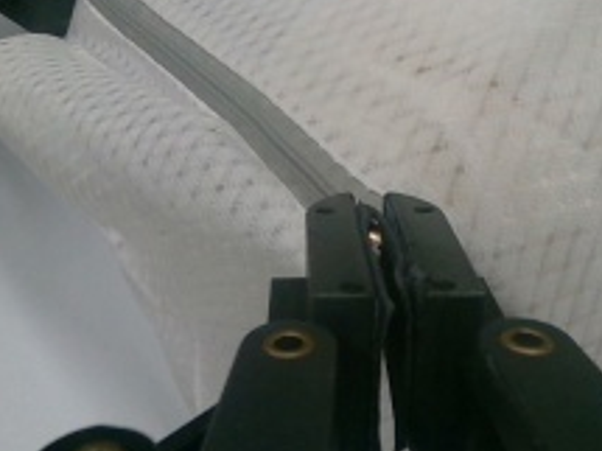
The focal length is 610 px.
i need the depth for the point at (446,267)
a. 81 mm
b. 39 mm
a
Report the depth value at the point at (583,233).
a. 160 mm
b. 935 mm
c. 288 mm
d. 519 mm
a
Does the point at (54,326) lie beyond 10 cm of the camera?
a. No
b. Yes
b
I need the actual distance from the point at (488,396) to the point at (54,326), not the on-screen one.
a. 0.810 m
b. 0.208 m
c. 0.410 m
b
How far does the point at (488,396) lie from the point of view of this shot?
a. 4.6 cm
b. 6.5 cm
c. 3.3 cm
b
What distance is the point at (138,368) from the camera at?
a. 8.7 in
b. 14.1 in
a
